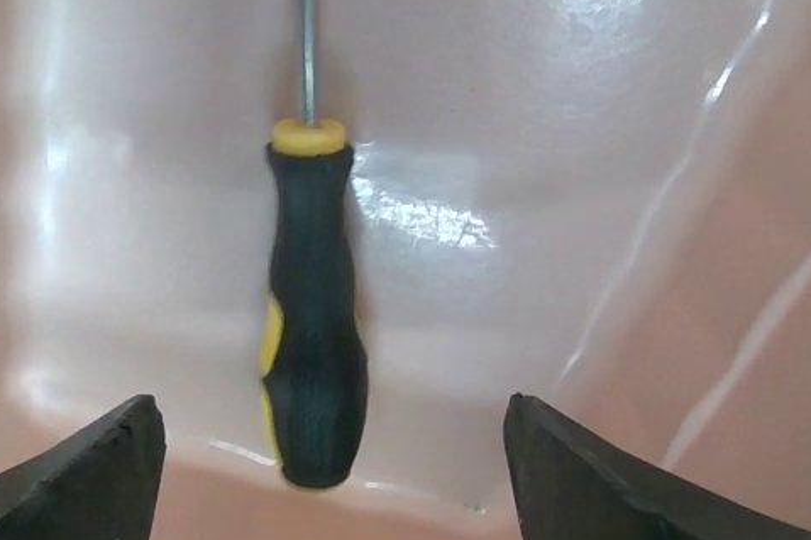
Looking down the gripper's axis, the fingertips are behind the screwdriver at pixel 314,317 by forty-two millimetres.
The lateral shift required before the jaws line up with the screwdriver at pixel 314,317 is six millimetres to the left.
